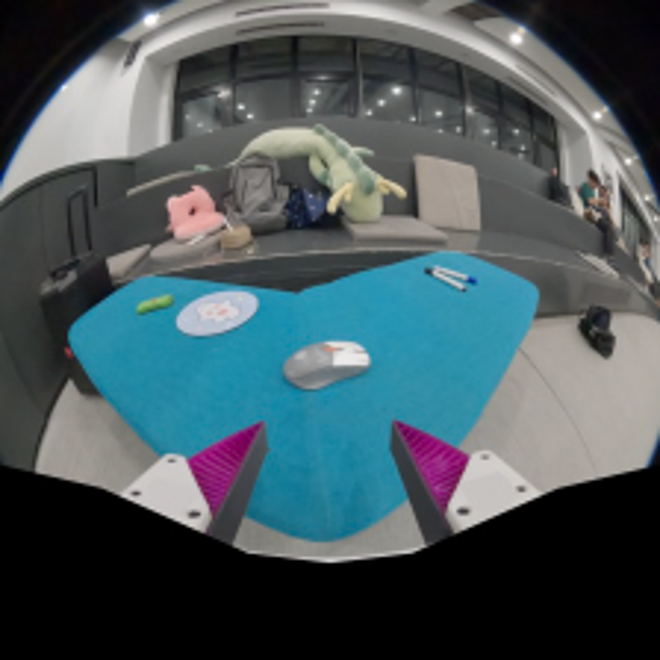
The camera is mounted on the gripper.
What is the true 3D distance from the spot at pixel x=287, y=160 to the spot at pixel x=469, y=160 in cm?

169.7 cm

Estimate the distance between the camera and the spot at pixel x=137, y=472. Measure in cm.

55.0 cm

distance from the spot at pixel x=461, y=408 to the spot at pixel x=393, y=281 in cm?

43.1 cm

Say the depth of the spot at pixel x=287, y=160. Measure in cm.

117.9 cm

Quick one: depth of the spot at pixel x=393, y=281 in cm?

67.9 cm

